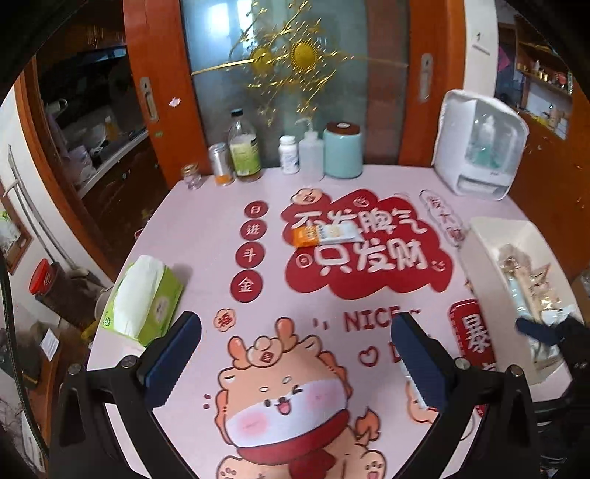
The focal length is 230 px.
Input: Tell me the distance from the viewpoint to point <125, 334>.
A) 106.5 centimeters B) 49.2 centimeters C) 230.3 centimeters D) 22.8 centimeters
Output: D
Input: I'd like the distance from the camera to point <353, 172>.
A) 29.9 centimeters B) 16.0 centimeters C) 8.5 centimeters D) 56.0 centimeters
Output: D
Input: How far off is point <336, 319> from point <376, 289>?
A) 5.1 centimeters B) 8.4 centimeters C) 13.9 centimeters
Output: B
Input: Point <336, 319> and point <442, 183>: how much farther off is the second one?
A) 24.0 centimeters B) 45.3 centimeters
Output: A
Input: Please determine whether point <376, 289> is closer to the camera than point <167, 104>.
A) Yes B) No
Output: A
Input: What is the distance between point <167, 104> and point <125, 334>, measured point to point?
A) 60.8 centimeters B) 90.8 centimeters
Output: A
